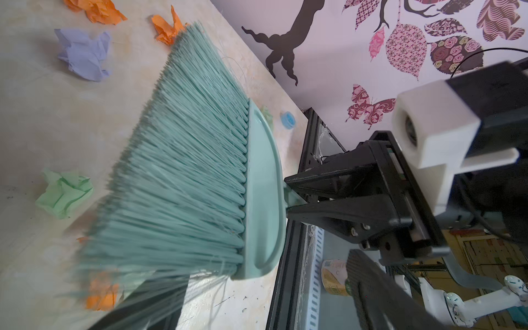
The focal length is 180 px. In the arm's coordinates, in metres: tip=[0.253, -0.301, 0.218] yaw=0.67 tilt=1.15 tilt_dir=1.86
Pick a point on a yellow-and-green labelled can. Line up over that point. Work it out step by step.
Yellow-and-green labelled can: pixel (332, 276)
Where the gripper would land: (255, 265)
Offset right in the image ≈ 0.335 m
Offset up in the image ≈ -0.004 m
Image right, in the arm's axes = (cos(yaw), sin(yaw)) = (cos(0.67), sin(0.67)) = (0.784, 0.621)
Image up, in the arm's axes = (-sin(yaw), cos(yaw)) = (-0.621, 0.784)
Move = offset right × image right + offset up × image up = 0.335 × (0.784, 0.621) + (-0.004) × (-0.621, 0.784) = (0.265, 0.205) m
Goal = tip + move = (0.253, -0.301) + (0.265, 0.205) = (0.518, -0.096) m
Length of the move = √(0.265² + 0.205²) = 0.335 m
Lined up before the move (within 0.02 m)? 0.335 ≥ 0.02, so no
